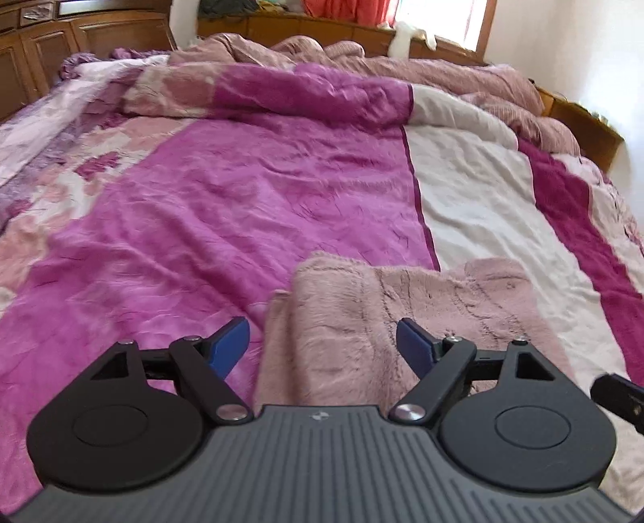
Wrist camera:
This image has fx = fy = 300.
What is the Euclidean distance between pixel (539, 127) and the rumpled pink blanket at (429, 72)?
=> About 40.4 cm.
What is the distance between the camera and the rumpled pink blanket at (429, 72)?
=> About 82.4 cm.
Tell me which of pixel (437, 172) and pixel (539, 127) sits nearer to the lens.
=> Pixel (437, 172).
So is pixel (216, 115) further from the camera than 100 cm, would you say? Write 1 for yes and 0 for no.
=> 0
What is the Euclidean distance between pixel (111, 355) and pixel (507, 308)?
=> About 23.5 cm.
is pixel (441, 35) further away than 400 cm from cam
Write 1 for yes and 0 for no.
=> 0
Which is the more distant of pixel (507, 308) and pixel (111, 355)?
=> Pixel (507, 308).
